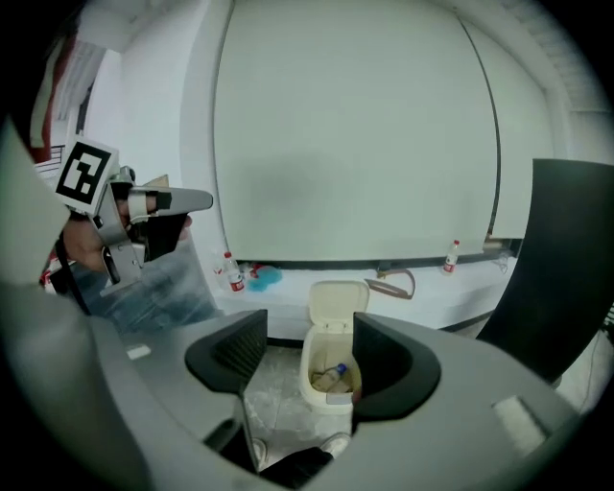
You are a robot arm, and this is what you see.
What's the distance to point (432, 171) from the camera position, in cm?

53.8 centimetres

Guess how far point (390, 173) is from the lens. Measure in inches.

22.5 inches

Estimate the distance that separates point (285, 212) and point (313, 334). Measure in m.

0.531 metres

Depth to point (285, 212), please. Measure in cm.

67.5 centimetres

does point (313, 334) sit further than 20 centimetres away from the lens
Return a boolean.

true

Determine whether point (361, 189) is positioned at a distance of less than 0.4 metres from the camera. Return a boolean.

false

